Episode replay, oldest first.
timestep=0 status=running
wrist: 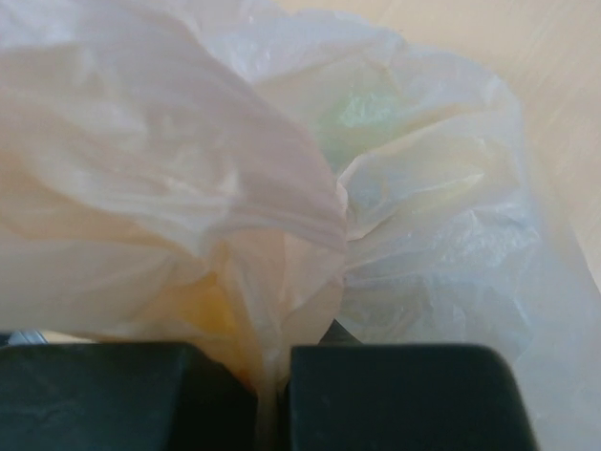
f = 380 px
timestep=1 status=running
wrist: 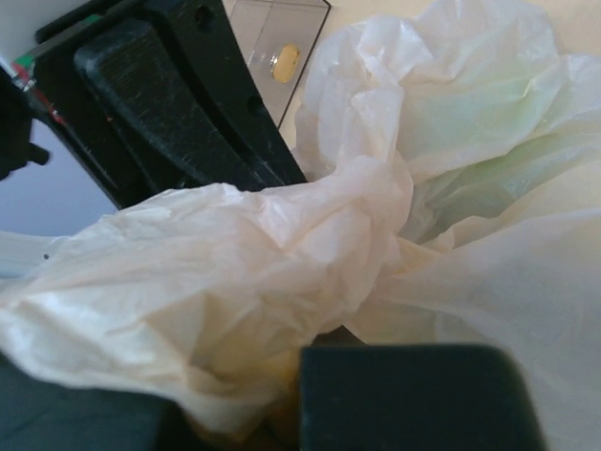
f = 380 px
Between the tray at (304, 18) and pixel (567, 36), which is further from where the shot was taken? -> tray at (304, 18)
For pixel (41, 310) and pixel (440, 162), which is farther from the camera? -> pixel (440, 162)
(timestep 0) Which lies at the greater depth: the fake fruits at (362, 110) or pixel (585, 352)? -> fake fruits at (362, 110)
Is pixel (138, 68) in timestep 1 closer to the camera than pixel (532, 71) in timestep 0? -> Yes.
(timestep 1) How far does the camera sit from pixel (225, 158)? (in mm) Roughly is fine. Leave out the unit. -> 128
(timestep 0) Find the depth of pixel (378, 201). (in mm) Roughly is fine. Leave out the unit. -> 265
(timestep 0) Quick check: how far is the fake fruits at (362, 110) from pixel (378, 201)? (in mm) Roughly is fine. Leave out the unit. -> 68
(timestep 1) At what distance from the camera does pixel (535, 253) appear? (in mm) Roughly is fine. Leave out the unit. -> 182
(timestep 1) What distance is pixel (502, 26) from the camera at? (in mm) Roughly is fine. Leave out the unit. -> 212
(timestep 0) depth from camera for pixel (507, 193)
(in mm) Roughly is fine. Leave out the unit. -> 247
